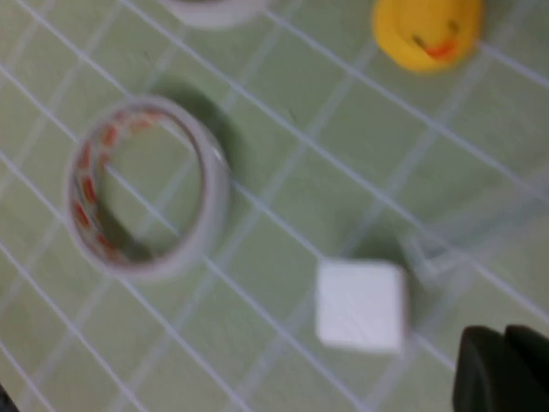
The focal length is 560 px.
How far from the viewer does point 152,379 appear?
0.309 m

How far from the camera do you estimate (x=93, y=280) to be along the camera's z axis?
13.09 inches

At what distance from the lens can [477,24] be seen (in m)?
0.268

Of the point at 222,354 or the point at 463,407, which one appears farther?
the point at 222,354

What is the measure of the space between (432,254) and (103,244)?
0.198m

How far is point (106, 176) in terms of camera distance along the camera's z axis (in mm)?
360

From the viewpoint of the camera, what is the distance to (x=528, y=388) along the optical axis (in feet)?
0.285

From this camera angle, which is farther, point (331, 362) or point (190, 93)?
point (190, 93)

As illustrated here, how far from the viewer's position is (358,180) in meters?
0.277

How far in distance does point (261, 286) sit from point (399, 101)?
11.4cm

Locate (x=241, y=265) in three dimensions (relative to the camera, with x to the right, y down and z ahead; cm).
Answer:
(-1.7, 3.1, 29.3)

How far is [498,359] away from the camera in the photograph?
0.096 meters

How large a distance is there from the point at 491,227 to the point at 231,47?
168 millimetres

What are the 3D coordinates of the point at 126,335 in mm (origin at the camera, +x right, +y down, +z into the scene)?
(-84, 73, 318)

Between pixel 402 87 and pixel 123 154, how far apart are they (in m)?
0.178

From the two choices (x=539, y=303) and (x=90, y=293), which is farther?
(x=90, y=293)

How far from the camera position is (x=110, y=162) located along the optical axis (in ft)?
1.182
